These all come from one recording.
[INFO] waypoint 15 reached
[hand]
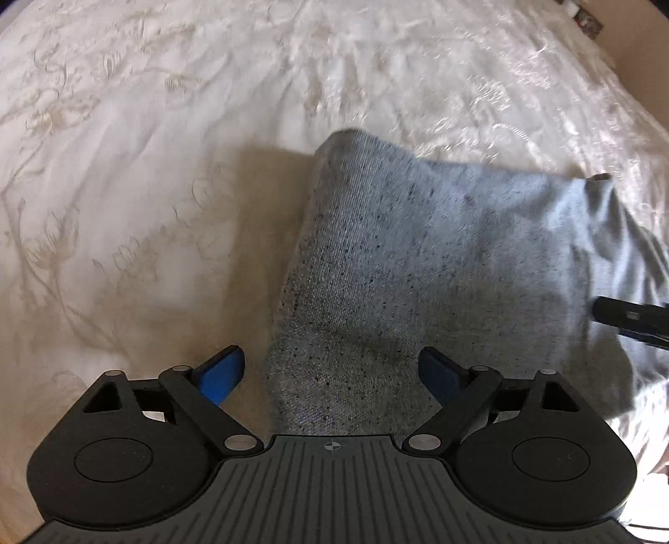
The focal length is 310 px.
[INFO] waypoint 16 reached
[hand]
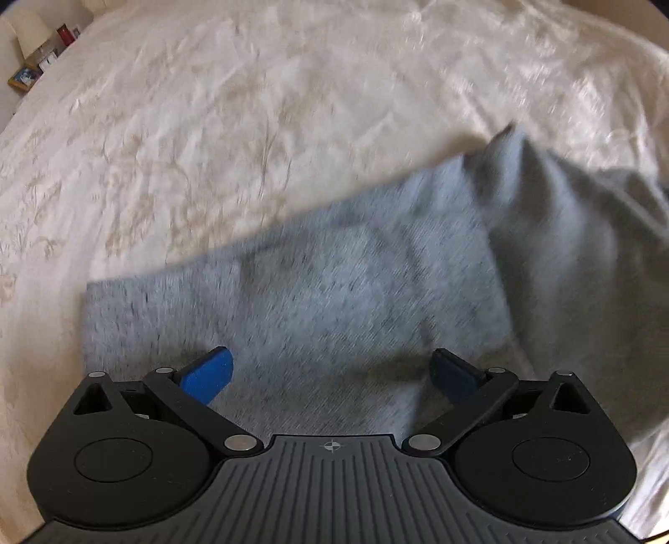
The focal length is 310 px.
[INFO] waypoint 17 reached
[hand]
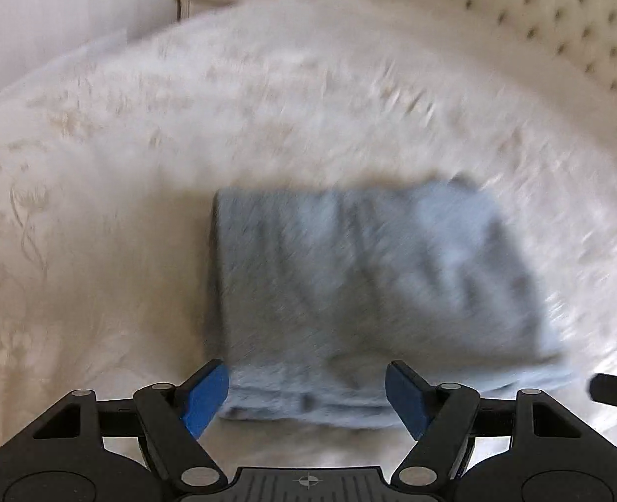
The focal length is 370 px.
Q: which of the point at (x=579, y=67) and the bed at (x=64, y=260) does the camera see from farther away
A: the point at (x=579, y=67)
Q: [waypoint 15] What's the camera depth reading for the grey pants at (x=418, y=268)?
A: ~145 mm
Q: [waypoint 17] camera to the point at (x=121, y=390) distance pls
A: ~199 mm
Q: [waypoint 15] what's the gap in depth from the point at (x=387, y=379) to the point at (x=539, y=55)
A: ~194 mm
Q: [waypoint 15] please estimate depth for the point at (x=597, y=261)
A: ~196 mm
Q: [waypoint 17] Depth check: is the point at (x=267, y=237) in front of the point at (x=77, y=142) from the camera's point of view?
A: yes
